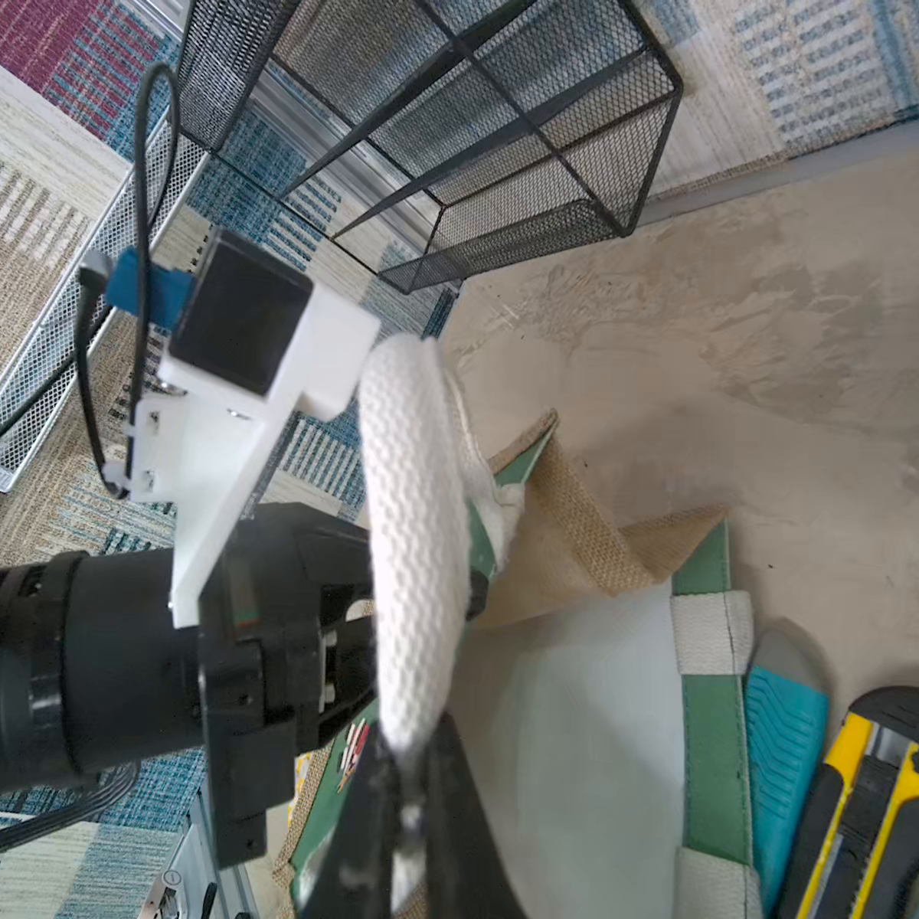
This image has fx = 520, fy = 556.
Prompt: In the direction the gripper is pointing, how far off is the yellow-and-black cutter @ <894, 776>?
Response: 7.0 centimetres

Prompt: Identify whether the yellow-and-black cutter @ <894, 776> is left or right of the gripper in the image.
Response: right

